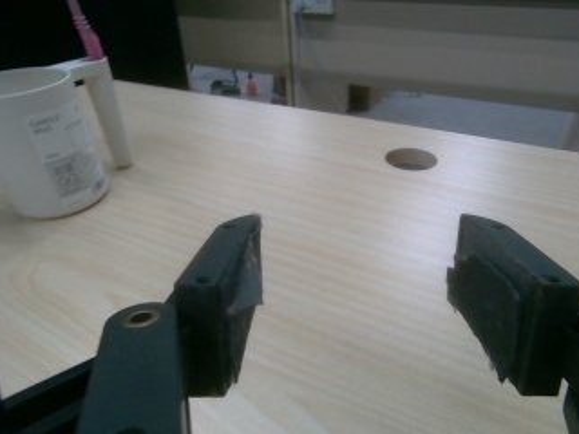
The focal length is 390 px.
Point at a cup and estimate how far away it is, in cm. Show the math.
Position in the image: (37, 136)
Endpoints: (22, 70), (104, 194)
Span in pixels = √((104 − 22)² + (194 − 70)²) = 149 px
Real span ≈ 11.2 cm
Depth = focal length × real span ÷ span in pixels = 390 × 11.2 ÷ 149 = 29.3 cm
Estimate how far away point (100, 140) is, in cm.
43.7
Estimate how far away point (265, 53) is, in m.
1.74
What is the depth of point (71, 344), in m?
0.21
